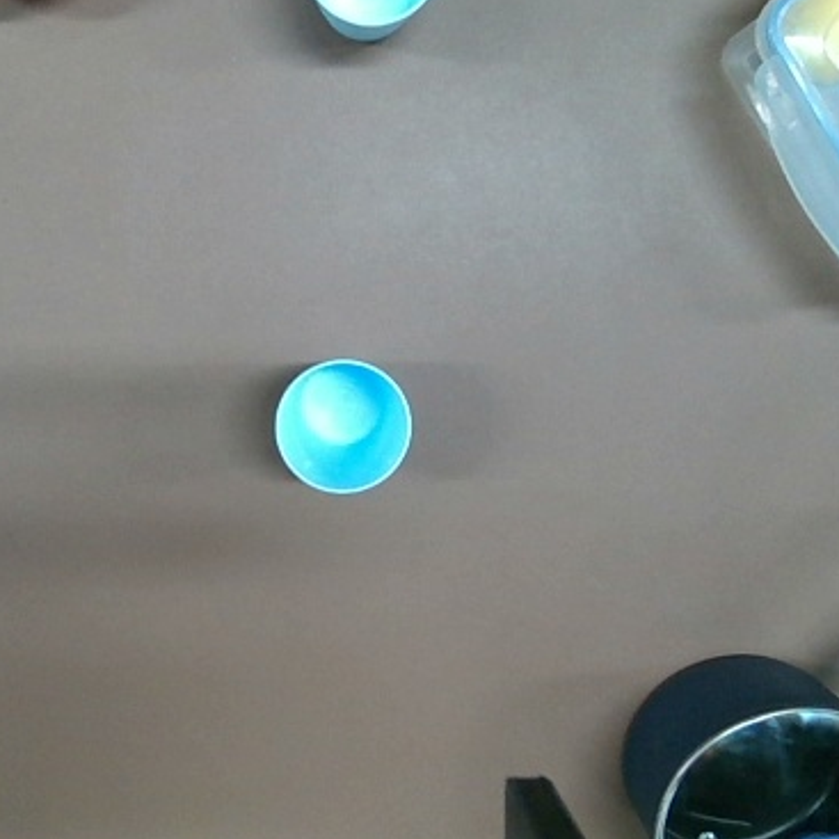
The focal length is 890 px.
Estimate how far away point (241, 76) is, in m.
0.532
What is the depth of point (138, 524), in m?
0.604
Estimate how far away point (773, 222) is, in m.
0.545
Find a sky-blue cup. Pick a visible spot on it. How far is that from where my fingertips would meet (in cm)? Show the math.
Where the fingertips would meet: at (249, 792), depth ≈ 16.4 cm
Sky-blue cup: at (341, 424), depth ≈ 57.2 cm
Forward = object depth − fingertip depth = 57.2 − 16.4 = 40.8 cm
Right of the fingertips ≈ 3.3 cm
Down from the fingertips ≈ -8.9 cm
Total distance = √(forward² + right² + down²) = √(40.8² + 3.3² + (-8.9)²) = 41.9 cm
